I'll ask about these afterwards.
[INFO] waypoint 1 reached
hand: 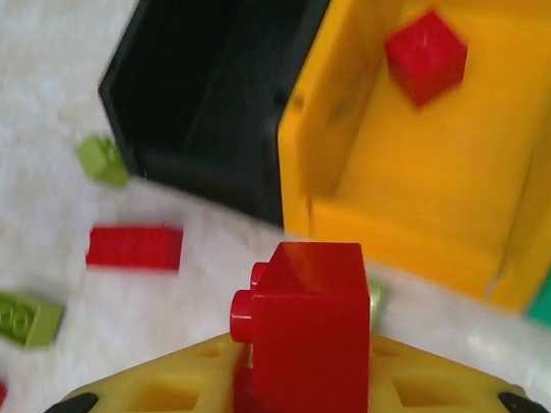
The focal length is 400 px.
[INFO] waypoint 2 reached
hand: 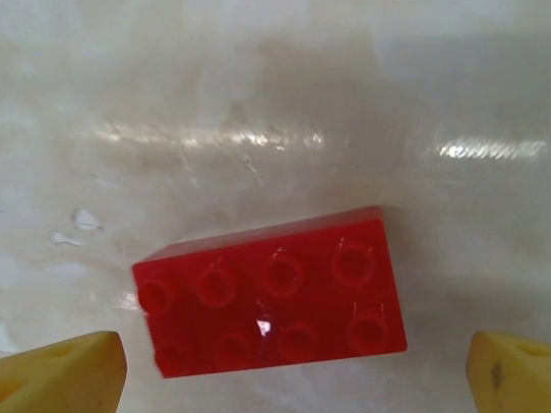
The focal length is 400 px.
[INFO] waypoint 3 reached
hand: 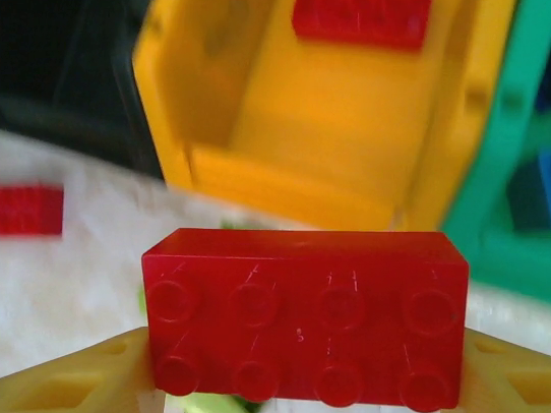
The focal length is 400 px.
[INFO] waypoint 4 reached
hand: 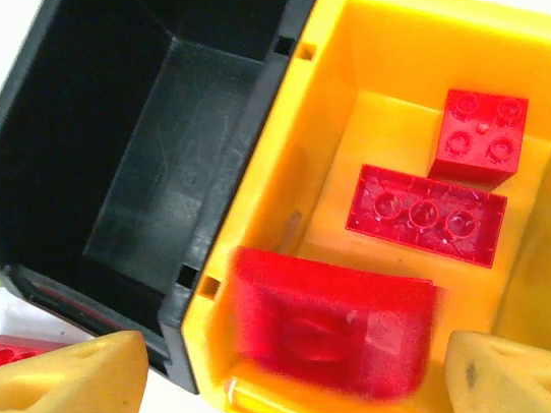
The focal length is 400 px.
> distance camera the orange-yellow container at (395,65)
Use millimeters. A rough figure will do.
about 174 mm
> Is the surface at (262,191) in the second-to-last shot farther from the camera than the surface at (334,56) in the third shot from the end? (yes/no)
yes
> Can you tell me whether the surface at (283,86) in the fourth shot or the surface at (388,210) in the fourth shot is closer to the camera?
the surface at (283,86) in the fourth shot
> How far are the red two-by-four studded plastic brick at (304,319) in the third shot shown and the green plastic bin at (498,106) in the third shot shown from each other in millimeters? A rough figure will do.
about 87 mm
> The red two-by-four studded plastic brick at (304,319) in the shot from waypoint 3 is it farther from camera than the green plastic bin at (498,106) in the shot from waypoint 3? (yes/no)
no
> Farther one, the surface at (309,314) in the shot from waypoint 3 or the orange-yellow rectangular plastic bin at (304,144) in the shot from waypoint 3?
the orange-yellow rectangular plastic bin at (304,144) in the shot from waypoint 3
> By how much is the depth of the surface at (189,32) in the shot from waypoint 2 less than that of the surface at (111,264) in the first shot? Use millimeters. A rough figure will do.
166 mm
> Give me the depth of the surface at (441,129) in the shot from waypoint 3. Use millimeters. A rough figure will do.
about 136 mm
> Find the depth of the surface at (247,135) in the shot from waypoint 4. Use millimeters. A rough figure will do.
about 142 mm
